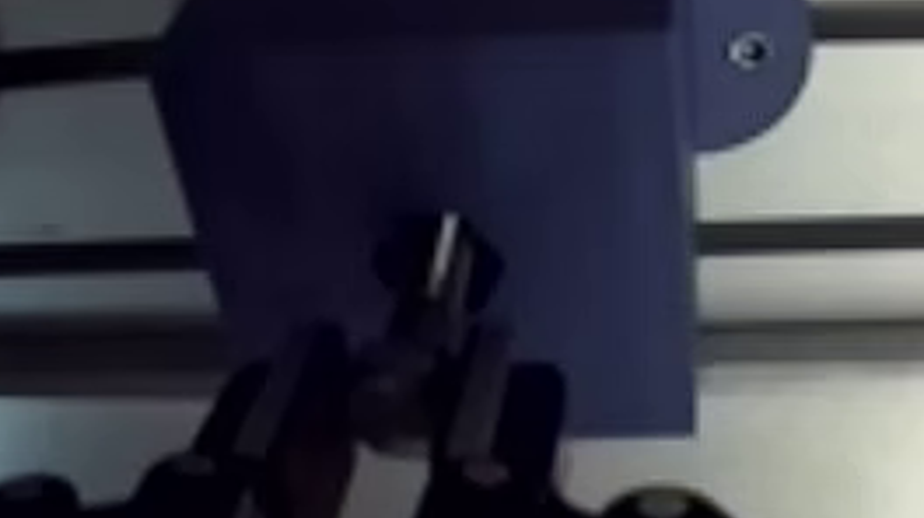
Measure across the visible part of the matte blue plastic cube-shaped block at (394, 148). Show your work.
Actual span ≈ 7.3 cm
Opposite edges: (175, 157), (686, 137)
Apparent span = √((686 - 175)² + (157 - 137)²) = 511 px
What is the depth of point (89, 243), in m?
0.30
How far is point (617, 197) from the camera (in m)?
0.19
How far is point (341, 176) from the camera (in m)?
0.19
